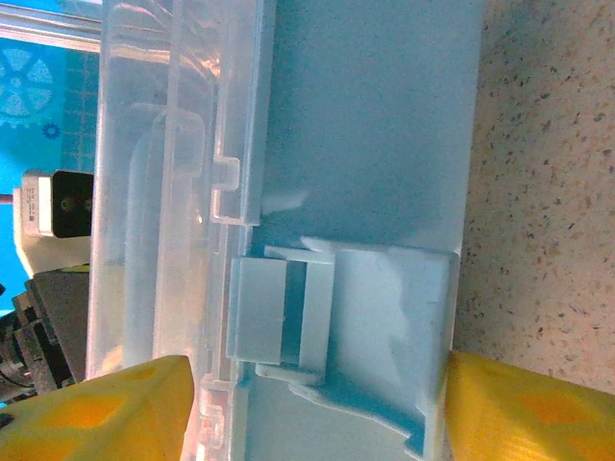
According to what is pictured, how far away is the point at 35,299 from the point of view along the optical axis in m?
0.185

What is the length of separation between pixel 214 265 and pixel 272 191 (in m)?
0.026

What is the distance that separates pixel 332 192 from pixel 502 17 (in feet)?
0.418

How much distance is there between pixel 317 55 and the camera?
9.6 cm

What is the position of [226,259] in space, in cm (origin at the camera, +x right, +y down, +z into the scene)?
(-2.2, 0.7, 10.2)

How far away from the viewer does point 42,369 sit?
0.190m

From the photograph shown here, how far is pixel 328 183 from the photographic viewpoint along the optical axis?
97 mm

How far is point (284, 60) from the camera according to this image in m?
0.097

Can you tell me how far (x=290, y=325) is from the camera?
0.309 feet

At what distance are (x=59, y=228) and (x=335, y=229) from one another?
0.201 metres

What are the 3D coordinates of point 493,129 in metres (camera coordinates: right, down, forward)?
(0.079, -0.045, 0.160)

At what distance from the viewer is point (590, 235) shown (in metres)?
0.115

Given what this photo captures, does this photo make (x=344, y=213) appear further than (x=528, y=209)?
No

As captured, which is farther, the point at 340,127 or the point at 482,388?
the point at 340,127

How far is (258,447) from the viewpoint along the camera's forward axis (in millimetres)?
102

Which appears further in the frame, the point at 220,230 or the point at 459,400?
the point at 220,230

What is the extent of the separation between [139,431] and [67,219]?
204 mm

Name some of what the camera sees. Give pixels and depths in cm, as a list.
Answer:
- pale blue latch [317, 307]: 9.2 cm
